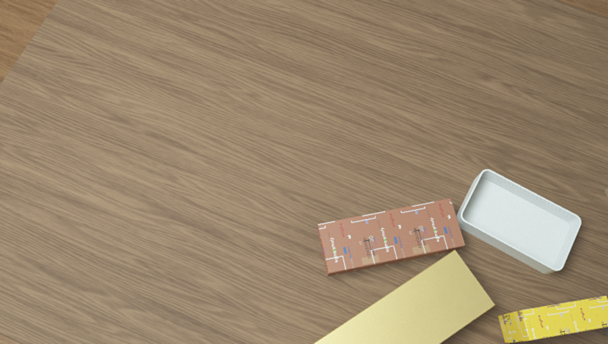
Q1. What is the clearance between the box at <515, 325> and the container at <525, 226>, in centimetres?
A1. 4

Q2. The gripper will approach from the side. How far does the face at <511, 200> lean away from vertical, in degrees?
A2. 90

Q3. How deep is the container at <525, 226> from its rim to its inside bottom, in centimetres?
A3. 3

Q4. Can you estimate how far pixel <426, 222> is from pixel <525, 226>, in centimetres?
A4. 15

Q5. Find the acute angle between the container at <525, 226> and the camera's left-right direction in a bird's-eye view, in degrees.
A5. 30

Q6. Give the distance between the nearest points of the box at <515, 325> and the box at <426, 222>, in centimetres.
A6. 10

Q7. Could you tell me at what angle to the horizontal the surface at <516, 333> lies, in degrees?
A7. 90

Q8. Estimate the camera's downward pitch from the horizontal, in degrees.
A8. 71

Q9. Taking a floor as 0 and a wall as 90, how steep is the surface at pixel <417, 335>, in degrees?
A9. 0

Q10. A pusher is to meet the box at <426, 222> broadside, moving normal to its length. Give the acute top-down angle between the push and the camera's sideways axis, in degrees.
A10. 76

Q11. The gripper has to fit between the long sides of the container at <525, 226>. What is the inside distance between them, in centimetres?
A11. 8

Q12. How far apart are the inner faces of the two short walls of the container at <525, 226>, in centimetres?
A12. 14

